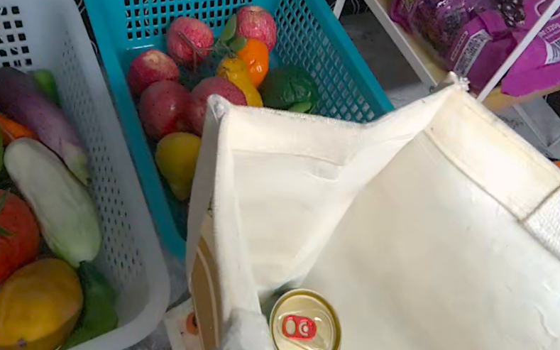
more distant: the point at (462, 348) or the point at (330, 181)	the point at (462, 348)
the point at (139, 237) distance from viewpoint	362 millimetres
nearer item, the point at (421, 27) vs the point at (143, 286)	the point at (143, 286)
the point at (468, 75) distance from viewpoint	414 millimetres
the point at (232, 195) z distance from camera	187 millimetres
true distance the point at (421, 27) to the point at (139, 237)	305 millimetres
